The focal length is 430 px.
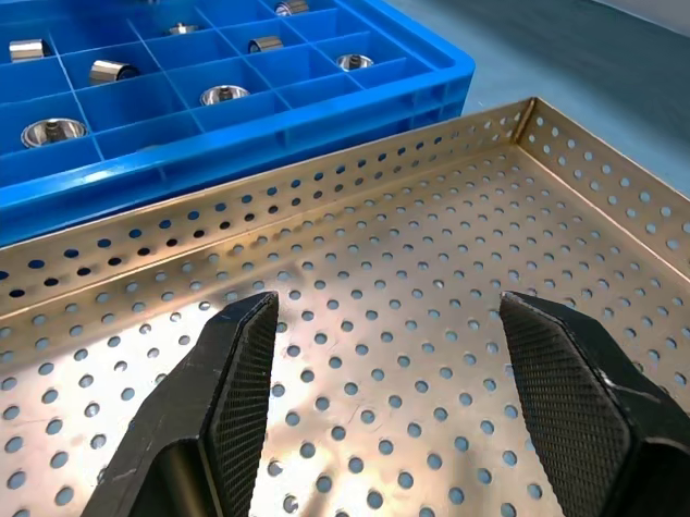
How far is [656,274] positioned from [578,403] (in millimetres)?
235

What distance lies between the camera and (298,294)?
22.4 cm

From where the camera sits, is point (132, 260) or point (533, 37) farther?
point (533, 37)

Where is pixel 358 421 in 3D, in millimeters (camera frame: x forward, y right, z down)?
(185, 6, 71)

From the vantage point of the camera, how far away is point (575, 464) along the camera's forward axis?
7.1cm

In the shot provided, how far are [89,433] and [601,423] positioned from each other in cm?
18.7

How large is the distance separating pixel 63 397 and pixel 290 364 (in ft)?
0.324

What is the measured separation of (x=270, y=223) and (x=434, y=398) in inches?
5.16

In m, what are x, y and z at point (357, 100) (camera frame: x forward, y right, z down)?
(0.249, 0.007, -0.092)

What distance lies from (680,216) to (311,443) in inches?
9.76

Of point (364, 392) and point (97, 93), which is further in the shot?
point (97, 93)

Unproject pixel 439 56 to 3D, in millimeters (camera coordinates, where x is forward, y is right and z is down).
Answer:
(306, 67, -145)

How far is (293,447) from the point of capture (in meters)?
0.177

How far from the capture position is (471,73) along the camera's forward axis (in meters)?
0.284

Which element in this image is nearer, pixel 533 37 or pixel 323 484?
pixel 323 484

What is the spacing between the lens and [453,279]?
0.242 metres

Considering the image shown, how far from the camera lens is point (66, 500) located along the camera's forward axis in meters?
0.158

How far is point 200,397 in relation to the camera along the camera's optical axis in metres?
0.064

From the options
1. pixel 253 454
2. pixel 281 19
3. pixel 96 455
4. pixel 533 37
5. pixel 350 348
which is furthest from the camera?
pixel 533 37

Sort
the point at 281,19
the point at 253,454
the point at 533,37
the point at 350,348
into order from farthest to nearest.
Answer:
the point at 533,37, the point at 281,19, the point at 350,348, the point at 253,454

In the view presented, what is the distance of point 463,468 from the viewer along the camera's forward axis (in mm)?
176

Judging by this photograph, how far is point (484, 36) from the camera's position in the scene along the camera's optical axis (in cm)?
45.4
